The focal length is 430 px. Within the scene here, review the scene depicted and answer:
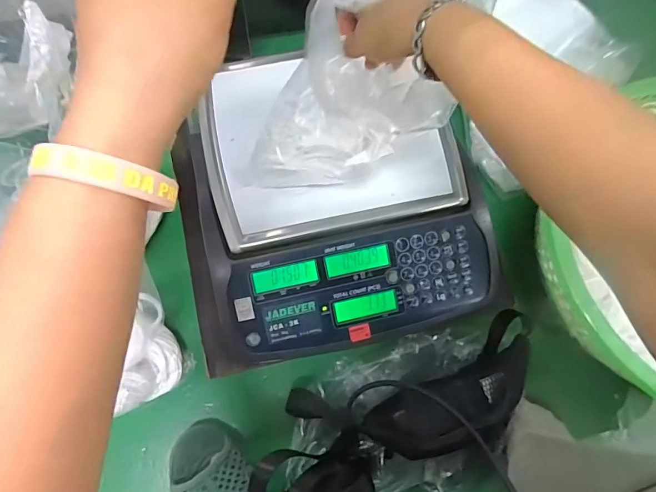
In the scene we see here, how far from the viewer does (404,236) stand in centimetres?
51.7

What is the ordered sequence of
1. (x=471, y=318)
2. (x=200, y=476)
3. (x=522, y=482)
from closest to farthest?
(x=522, y=482), (x=200, y=476), (x=471, y=318)

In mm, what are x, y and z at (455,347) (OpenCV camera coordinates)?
(157, 125, 539)

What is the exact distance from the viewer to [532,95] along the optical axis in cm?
25.3

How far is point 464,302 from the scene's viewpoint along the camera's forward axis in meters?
0.545

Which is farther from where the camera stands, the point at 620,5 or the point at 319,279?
the point at 620,5

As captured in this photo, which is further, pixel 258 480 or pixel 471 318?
pixel 471 318

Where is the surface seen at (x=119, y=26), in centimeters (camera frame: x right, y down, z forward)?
(-7.3, -7.7, 14.9)

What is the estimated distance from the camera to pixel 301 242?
499 mm

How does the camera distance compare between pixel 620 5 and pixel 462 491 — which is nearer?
pixel 462 491

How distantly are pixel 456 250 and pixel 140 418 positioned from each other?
452mm

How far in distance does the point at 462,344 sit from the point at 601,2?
33.49 inches

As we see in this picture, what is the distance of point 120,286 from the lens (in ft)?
0.570

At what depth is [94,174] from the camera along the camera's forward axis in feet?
0.495

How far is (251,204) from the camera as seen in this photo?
1.607ft

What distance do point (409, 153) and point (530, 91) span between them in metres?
0.275

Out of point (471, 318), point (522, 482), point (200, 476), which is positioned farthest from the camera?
point (471, 318)

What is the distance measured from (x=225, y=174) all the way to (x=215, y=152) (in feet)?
0.103

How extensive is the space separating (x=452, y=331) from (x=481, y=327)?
4.6 cm

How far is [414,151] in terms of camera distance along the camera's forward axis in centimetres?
52.6

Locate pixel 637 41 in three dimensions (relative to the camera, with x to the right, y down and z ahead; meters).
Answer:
(0.657, -0.434, 0.942)

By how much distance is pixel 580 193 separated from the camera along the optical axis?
0.242m
